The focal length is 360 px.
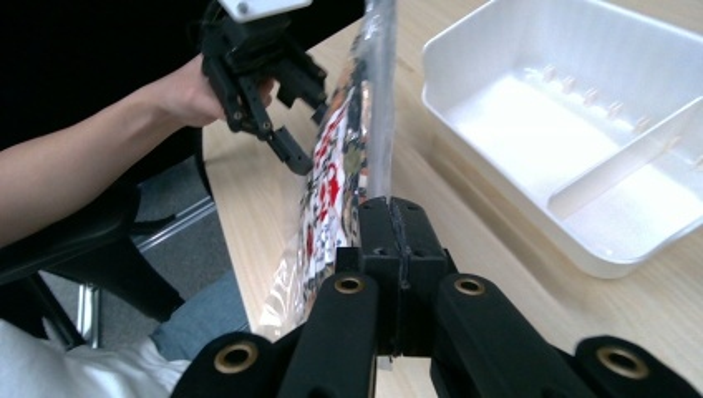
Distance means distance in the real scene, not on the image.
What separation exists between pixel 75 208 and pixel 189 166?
114.3 centimetres

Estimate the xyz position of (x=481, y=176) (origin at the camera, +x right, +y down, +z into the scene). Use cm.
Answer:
(12.1, -2.1, 33.4)

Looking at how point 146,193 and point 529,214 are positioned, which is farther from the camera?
point 146,193

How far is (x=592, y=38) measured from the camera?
0.297 meters

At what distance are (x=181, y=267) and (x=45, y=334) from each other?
16.40 inches

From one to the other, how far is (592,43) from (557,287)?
0.205m

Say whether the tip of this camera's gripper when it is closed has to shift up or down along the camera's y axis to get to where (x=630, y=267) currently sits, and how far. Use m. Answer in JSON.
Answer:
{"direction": "down", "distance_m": 0.038}

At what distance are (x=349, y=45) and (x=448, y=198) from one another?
296 mm

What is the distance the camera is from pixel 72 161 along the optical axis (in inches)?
14.54

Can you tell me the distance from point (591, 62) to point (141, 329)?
1.343 meters

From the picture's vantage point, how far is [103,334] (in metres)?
1.194

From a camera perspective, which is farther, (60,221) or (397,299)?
(60,221)

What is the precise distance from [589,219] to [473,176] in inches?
3.89

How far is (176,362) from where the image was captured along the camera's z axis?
42.0 centimetres

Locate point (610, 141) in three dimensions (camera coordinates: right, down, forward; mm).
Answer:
(225, -49, 310)

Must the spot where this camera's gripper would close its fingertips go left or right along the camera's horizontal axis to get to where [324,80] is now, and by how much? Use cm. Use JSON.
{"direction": "left", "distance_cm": 3.2}

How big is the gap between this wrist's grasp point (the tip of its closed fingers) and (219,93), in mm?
221

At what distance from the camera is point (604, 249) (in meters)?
0.267

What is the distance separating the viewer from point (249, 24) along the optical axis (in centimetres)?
26.4

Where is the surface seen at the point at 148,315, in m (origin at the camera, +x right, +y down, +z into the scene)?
(-0.331, 0.192, 0.586)

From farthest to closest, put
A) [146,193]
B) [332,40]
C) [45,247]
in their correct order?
[146,193]
[332,40]
[45,247]

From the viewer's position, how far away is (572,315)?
0.826 feet

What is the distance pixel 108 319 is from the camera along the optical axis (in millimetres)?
1221

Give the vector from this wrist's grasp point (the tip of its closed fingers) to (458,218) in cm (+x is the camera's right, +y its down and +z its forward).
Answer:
(8.6, 1.1, 20.6)

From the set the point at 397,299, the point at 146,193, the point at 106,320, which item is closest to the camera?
the point at 397,299

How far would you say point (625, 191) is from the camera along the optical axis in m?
0.283
